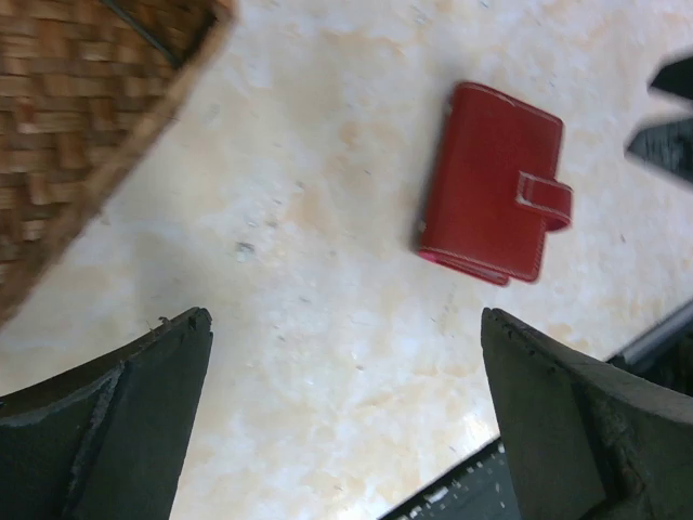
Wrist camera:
In three-dimensional space, how far apart are the point at x=119, y=352 and the point at x=173, y=428, in m? Number only. 0.027
How much distance lies between the point at x=331, y=286 and the point at x=446, y=24, point to point, in m? Number only. 0.175
For this image, determine the depth of the point at x=331, y=286. Give it in m. Number only. 0.243
Based on this photo, what's the distance between the point at x=255, y=483 and the point at x=610, y=468, in m? Number only. 0.185
Of the point at x=610, y=468 and the point at x=119, y=352, which lies nearer to the camera? point at x=610, y=468
What distance separates the point at x=255, y=483 from the camera, in m? Number only. 0.222
Which one is deeper in the image, the point at x=173, y=428 or the point at x=520, y=106? point at x=520, y=106
